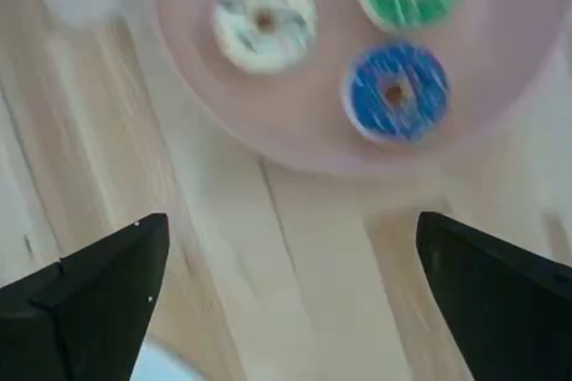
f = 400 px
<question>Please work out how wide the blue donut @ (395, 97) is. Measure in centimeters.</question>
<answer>4.6 centimeters.</answer>
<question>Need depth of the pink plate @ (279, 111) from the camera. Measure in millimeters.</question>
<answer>189 millimeters.</answer>
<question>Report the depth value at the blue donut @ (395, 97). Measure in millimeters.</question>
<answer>179 millimeters.</answer>
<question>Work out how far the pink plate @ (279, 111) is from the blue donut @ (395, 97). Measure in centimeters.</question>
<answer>5.3 centimeters.</answer>
